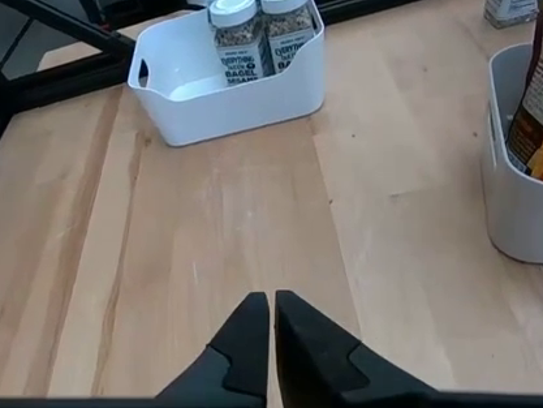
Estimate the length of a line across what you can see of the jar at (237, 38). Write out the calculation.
Actual size: about 4.8 cm
Edge pixels: (215, 44), (263, 32)
Size in pixels = sqrt((263 - 215)^2 + (44 - 32)^2) = 49 px
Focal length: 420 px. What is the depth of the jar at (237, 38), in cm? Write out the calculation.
Distance from the camera = focal length * actual size / size in pixels = 420 * 4.8 / 49 = 41.1 cm
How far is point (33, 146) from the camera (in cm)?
55.5
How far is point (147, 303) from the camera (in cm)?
34.4
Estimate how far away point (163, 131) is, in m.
0.448
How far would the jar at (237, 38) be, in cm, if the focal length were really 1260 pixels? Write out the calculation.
Distance from the camera = focal length * actual size / size in pixels = 1260 * 4.8 / 49 = 123.4 cm
